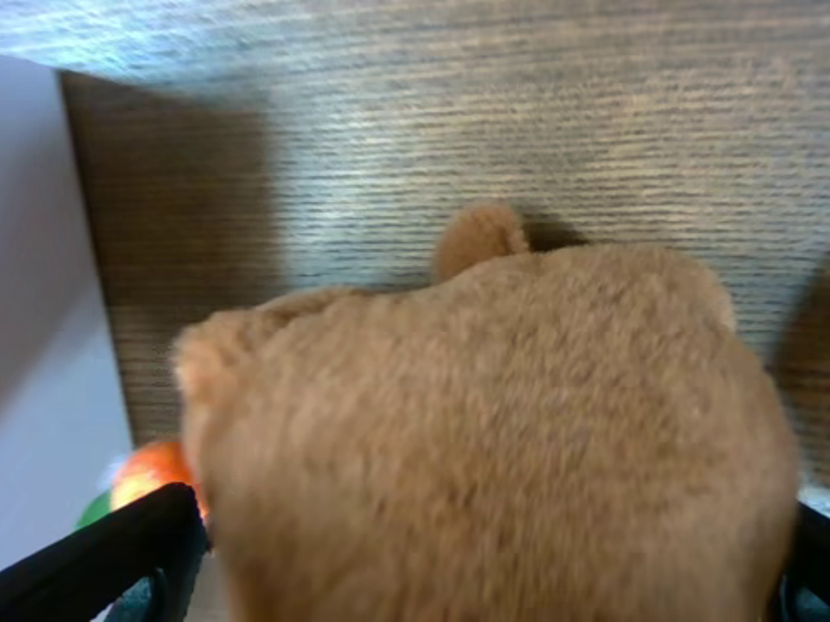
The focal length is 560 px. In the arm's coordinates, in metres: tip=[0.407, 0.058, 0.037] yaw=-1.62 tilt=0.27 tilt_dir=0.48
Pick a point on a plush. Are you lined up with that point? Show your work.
Plush: pixel (490, 446)
Going straight down, the gripper lands at: (499, 409)
Error right in the picture ≈ 0.005 m
Error up in the picture ≈ 0.022 m, after correcting for the viewing angle (in raw pixels, the point is below the landing spot)
Picture right, in the arm's axes = (cos(yaw), sin(yaw)) = (cos(-1.62), sin(-1.62)) = (-0.049, -0.999)
Picture up, in the arm's axes = (-sin(yaw), cos(yaw)) = (0.999, -0.049)
Move = error right × picture right + error up × picture up = 0.005 × (-0.049, -0.999) + 0.022 × (0.999, -0.049) = (0.022, -0.006) m
Goal = tip + move = (0.407, 0.058) + (0.022, -0.006) = (0.429, 0.052) m
Length of the move = √(0.022² + (-0.006)²) = 0.023 m
Lined up (within 0.02 m)? 0.023 ≥ 0.02, so no
